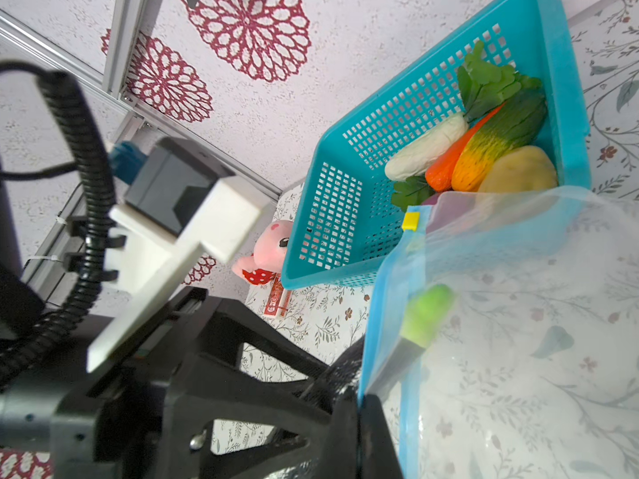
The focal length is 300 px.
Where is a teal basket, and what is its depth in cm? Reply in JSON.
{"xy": [346, 232], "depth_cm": 48.3}
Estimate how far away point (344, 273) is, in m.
0.308
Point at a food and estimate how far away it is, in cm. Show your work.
Location: (417, 156)
Endpoints: (388, 177), (466, 123)
Span in pixels = √((466 - 388)² + (177 - 123)²) = 95 px
Actual span ≈ 12.2 cm
Distance from the camera = focal length · actual span / span in pixels = 300 · 12.2 / 95 = 38.5 cm
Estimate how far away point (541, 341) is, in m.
0.252
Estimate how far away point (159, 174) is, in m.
0.116
